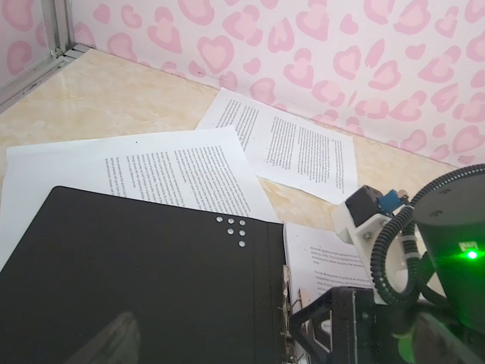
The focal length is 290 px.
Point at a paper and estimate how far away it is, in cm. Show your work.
Pixel: (298, 155)
Opposite edges: (203, 117), (356, 176)
Size in pixels = sqrt((356 - 203)^2 + (176 - 117)^2) = 164 px
Actual size ≈ 29.4 cm
Distance = focal length * actual size / size in pixels = 290 * 29.4 / 164 = 52.0 cm
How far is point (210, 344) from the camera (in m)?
0.27
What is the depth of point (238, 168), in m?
0.45
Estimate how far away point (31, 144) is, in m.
0.36
